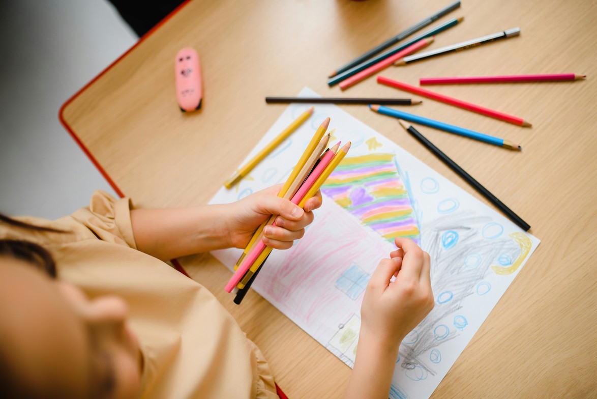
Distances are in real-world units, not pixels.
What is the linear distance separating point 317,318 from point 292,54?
45 centimetres

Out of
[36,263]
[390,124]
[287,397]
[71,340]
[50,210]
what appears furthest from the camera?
[50,210]

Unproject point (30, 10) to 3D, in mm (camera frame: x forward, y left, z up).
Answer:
(1336, 986, 694)

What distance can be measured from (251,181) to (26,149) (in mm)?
1042

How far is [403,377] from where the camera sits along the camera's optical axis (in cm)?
49

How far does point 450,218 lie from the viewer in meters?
0.54

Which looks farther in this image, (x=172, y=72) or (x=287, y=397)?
(x=172, y=72)

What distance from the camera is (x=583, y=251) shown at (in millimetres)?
504

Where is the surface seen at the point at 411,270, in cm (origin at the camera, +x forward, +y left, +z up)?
(46, -14, -9)

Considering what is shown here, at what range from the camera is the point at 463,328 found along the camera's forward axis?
494 mm

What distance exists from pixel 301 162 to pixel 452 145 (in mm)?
259

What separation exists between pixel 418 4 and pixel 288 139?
1.06 ft

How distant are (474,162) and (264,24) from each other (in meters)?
0.43

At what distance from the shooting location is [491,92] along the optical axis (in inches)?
22.9

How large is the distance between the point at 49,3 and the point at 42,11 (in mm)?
38

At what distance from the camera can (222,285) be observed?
562 millimetres

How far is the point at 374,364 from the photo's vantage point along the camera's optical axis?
0.45 meters

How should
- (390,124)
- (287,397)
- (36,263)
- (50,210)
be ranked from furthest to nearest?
1. (50,210)
2. (390,124)
3. (287,397)
4. (36,263)

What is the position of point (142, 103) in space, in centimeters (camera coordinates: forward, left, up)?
(65, 28, 17)

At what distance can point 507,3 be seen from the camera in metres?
0.60

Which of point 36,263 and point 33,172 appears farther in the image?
point 33,172

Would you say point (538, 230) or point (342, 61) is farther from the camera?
point (342, 61)

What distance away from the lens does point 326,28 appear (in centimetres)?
65
